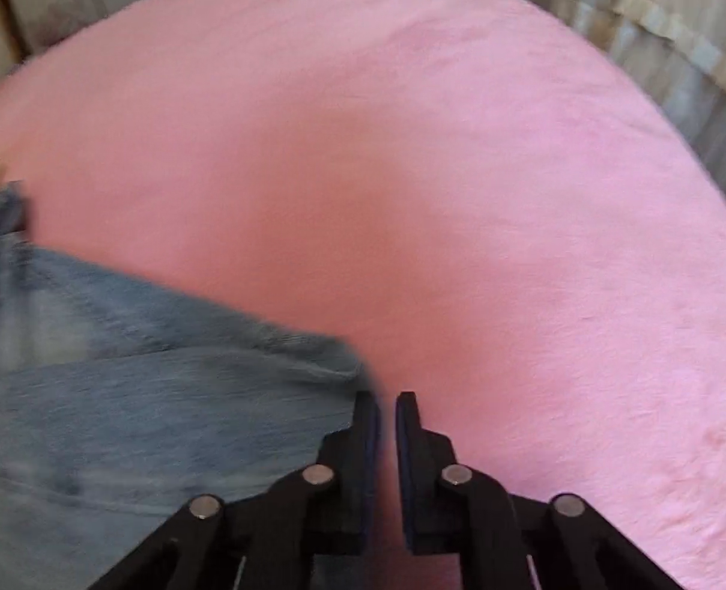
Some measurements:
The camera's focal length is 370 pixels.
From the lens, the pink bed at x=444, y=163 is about 18.2cm away.
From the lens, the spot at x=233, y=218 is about 17.4cm away.
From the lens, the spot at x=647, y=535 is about 8.7cm away.
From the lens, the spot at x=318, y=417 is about 11.8cm away.
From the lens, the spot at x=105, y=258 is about 17.1cm away.
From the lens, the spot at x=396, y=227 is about 16.2cm away.
